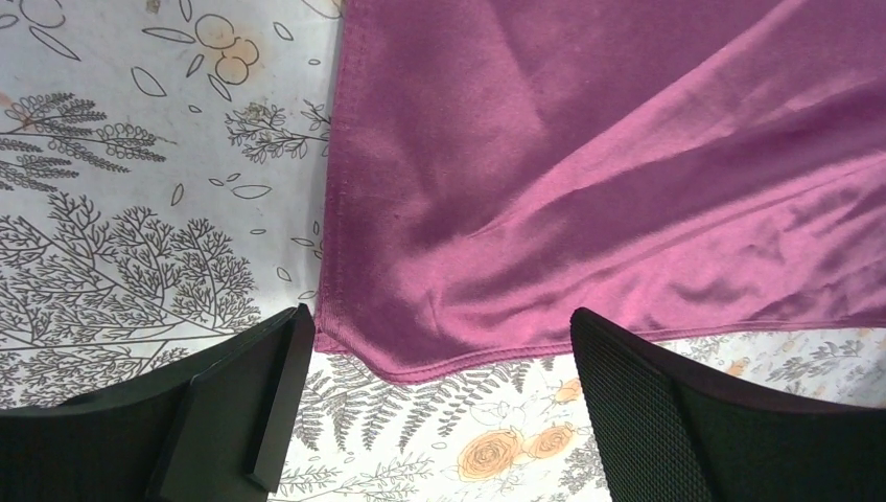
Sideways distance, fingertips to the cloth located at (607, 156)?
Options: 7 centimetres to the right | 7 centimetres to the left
7 centimetres to the right

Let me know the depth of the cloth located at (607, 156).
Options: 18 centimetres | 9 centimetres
18 centimetres

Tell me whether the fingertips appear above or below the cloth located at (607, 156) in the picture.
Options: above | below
below

